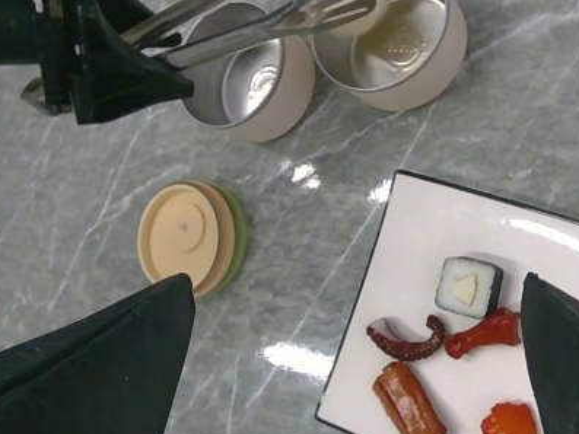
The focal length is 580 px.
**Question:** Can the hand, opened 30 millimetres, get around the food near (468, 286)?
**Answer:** Nope.

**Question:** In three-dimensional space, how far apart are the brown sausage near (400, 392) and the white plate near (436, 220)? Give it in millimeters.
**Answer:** 135

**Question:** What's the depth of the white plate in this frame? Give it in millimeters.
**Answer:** 450

